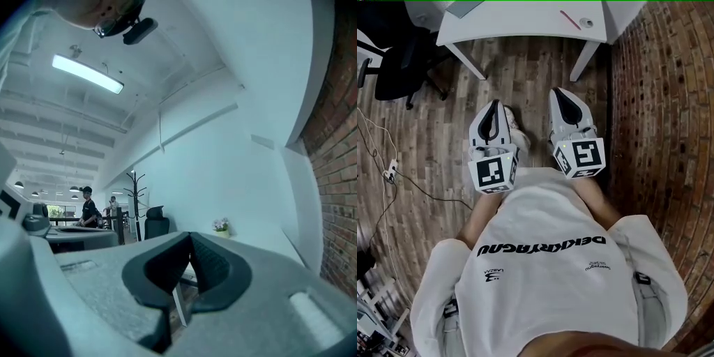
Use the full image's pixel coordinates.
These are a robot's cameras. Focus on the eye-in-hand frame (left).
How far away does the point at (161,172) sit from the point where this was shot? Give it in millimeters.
1764 mm
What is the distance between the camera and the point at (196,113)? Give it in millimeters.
1391 mm
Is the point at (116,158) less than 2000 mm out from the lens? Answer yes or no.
no
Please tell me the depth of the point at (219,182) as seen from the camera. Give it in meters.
1.097 m
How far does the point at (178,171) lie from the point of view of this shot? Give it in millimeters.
1511 mm
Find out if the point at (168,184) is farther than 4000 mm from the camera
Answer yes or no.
no
